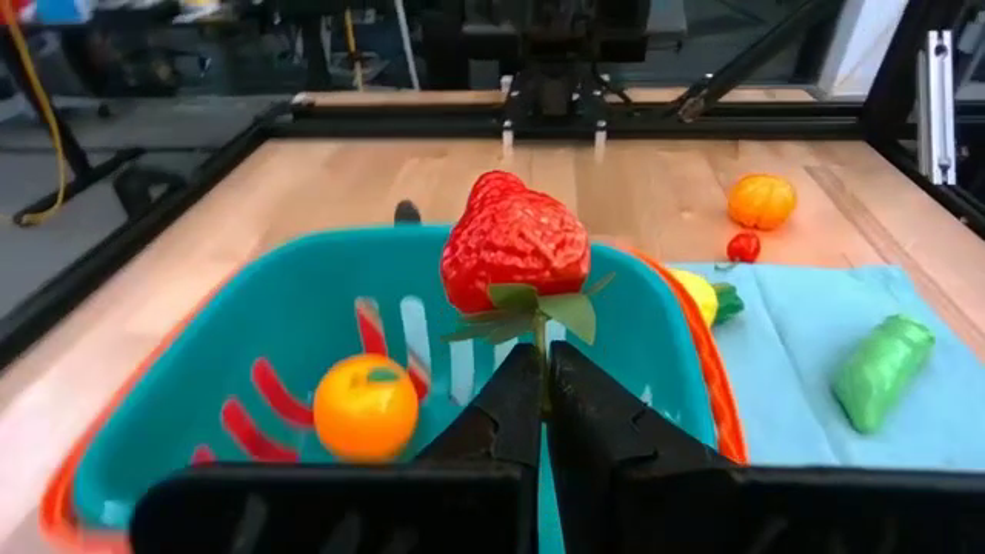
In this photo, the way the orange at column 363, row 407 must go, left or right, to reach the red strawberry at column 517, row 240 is right.
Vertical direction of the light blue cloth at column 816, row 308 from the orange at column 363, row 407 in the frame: up
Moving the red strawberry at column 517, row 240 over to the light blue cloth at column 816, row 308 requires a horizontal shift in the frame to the right.
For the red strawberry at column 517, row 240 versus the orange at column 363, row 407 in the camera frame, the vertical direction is up.
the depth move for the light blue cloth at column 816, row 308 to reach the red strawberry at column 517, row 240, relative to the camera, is closer
